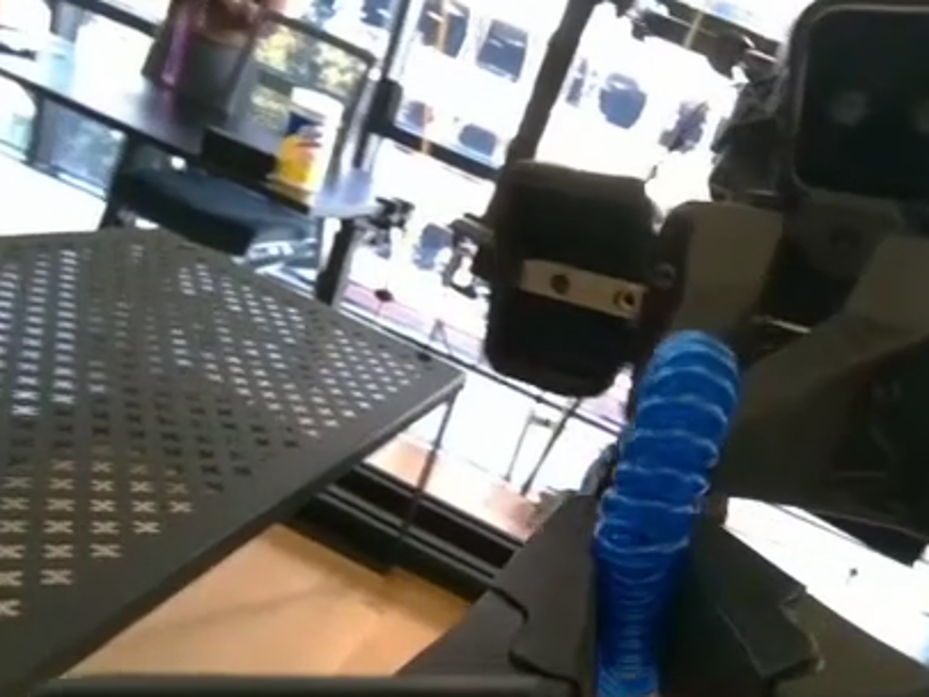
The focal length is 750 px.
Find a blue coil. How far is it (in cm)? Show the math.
Position in the image: (673, 436)
Edge pixels: (602, 506), (692, 532)
Span in the image = √((692 - 602)² + (532 - 506)²) = 94 px
Physical span ≈ 1.1 cm
Distance = focal length · physical span / span in the image = 750 · 1.1 / 94 = 8.8 cm
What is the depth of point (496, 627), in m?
0.07
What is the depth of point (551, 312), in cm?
21.3
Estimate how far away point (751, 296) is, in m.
0.15
